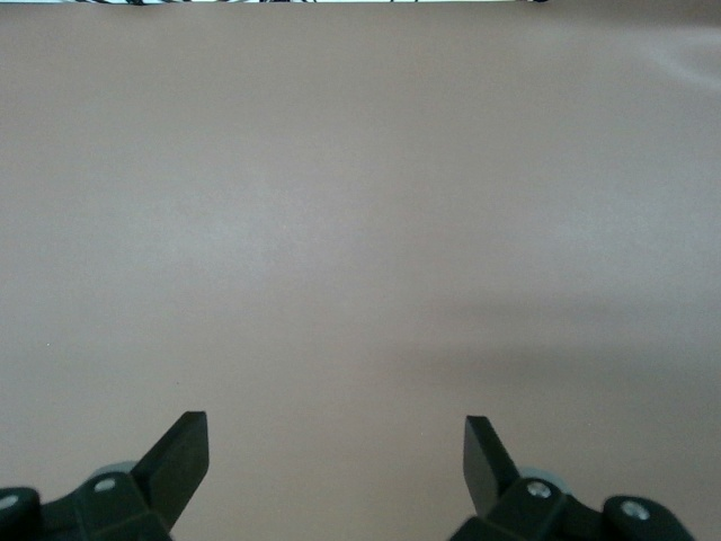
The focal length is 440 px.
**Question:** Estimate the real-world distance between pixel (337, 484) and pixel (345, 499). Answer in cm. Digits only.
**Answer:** 2.5

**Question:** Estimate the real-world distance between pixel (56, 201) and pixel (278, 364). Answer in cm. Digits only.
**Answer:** 39.7

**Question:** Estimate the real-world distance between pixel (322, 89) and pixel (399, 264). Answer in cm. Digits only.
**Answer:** 26.7

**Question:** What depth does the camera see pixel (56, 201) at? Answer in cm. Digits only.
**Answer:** 62.3

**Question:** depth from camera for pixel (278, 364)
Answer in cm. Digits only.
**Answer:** 61.2

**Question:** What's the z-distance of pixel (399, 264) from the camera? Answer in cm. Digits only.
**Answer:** 60.6

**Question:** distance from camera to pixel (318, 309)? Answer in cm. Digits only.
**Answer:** 61.0

